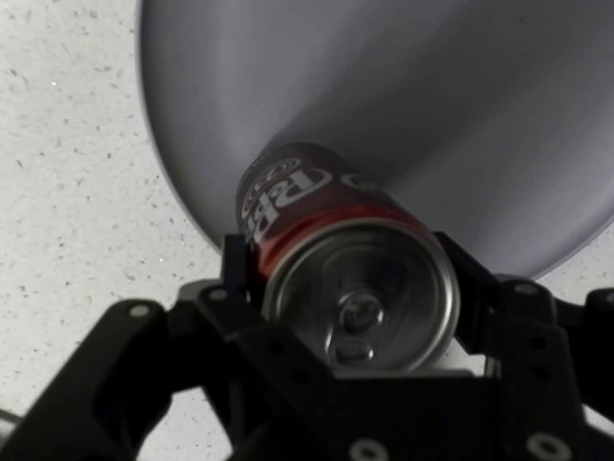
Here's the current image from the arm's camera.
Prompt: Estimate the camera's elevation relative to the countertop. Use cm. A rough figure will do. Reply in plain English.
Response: The camera is at 23 cm.

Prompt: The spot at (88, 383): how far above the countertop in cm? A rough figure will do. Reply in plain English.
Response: Its height is 15 cm.

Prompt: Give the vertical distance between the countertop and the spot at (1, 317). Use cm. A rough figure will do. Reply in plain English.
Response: It's 0 cm up.

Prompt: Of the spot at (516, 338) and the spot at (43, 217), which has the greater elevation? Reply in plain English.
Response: The spot at (516, 338) is higher.

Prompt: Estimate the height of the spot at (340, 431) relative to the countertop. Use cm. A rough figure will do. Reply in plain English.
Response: Its height is 18 cm.

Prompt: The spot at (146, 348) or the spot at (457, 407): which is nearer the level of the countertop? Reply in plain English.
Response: The spot at (146, 348) is lower.

